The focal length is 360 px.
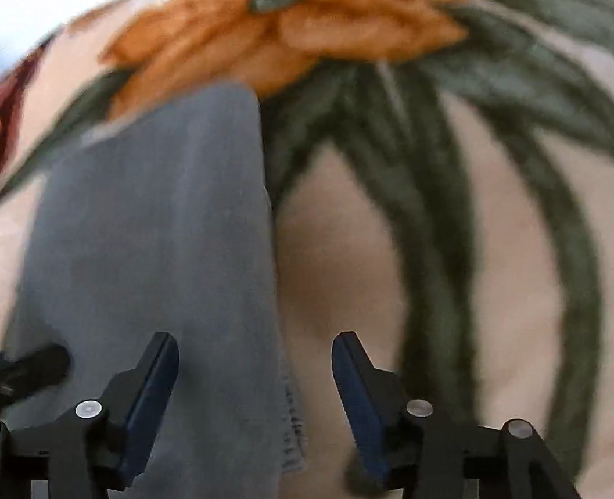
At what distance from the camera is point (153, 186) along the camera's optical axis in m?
0.152

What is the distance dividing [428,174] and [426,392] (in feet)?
0.321

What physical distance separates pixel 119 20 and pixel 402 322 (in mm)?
568

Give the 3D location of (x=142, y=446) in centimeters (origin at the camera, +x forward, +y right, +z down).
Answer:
(7.1, -3.8, 4.8)

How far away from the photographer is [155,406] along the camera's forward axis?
85mm

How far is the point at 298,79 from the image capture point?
0.743 feet

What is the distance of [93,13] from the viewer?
1.593 feet

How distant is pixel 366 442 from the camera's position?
0.262 ft

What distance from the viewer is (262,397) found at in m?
0.111

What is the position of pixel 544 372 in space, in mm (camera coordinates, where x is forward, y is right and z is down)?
(116, 98, 49)

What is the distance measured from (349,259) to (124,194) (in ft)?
0.363

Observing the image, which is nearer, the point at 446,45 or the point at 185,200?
the point at 185,200

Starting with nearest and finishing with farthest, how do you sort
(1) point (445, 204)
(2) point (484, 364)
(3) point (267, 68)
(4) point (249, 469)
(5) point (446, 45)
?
1. (4) point (249, 469)
2. (2) point (484, 364)
3. (1) point (445, 204)
4. (5) point (446, 45)
5. (3) point (267, 68)

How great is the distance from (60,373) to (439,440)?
15.7 cm

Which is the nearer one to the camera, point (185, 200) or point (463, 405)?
point (463, 405)

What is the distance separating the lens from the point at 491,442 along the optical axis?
2.70 inches

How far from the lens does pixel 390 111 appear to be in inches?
7.48

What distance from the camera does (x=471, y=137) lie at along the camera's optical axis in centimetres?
16.7

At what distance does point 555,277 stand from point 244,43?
332 mm

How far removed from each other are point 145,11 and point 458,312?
542mm

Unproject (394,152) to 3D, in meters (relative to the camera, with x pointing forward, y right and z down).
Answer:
(0.175, 0.046, -0.049)

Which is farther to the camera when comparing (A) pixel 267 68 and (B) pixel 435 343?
(A) pixel 267 68

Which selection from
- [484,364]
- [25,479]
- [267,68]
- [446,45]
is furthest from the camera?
[267,68]
